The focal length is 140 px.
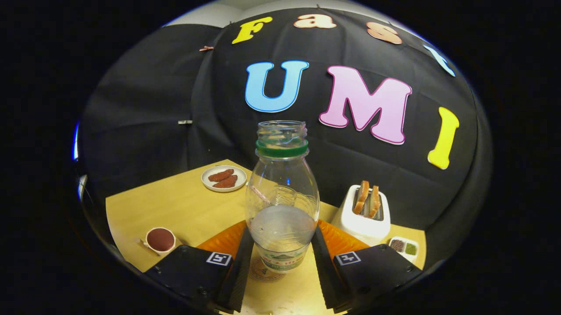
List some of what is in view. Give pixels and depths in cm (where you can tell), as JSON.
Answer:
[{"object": "wooden table", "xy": [175, 205], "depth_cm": 37.3}, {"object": "white toaster", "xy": [363, 210], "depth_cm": 27.6}, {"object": "small white cup", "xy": [160, 240]}, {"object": "small two-part dish", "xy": [405, 248]}, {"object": "round brownish coaster", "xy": [262, 272]}, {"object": "white plate", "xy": [223, 178], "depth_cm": 58.2}]

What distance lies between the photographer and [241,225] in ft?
0.405

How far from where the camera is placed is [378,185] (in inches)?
18.83

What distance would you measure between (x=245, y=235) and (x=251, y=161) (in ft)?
2.235

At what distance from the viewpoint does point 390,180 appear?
45.0 cm

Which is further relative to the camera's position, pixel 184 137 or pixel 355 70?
pixel 184 137

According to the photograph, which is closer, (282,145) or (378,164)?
(282,145)

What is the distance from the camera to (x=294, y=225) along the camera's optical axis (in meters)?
0.094

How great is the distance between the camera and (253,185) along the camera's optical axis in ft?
0.315

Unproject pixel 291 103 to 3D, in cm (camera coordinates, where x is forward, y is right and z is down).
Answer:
(54.8, 3.0, -28.3)

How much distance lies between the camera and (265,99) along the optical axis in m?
0.593

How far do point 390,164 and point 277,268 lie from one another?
0.534 meters

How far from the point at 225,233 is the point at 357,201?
0.270 meters

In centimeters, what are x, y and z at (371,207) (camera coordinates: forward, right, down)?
(25.9, 19.1, 11.0)

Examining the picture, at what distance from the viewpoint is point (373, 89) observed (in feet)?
1.279

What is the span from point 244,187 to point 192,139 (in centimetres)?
71.0

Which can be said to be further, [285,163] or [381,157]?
[381,157]

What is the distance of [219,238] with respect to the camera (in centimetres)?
9.5
